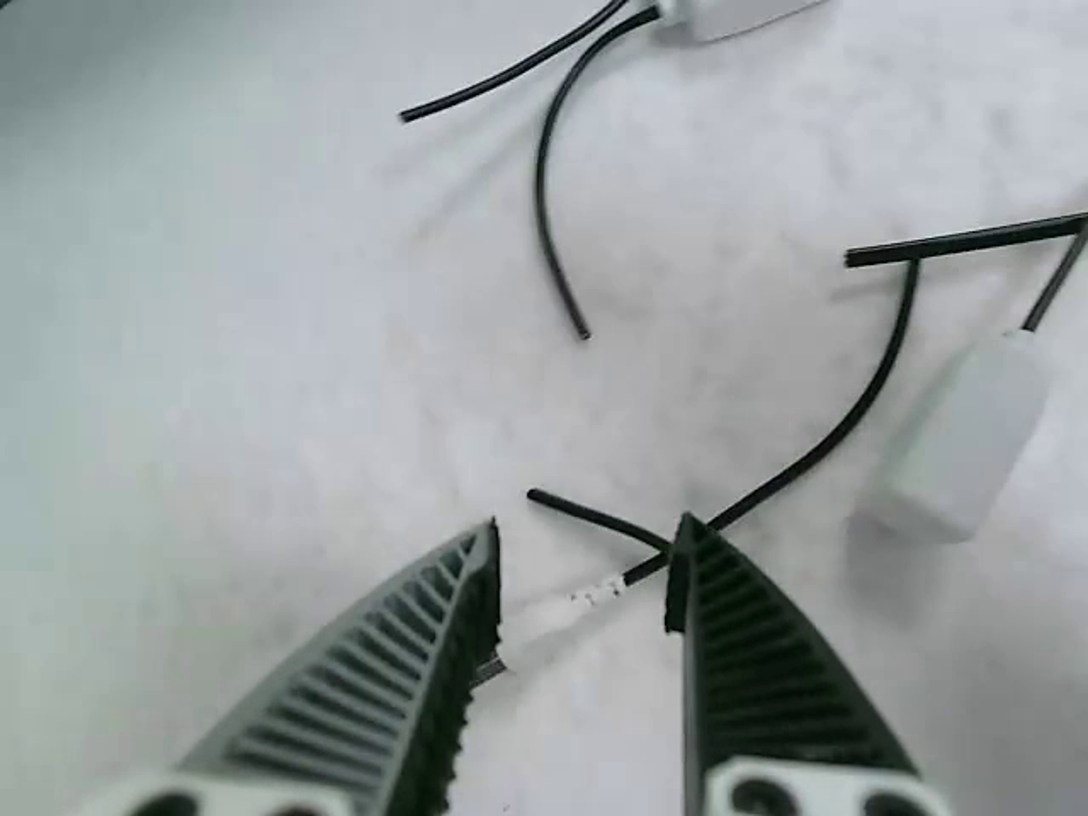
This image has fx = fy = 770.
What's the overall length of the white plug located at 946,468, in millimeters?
It measures roughly 61 millimeters.
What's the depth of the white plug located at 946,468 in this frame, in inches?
Estimated at 7.7 inches.
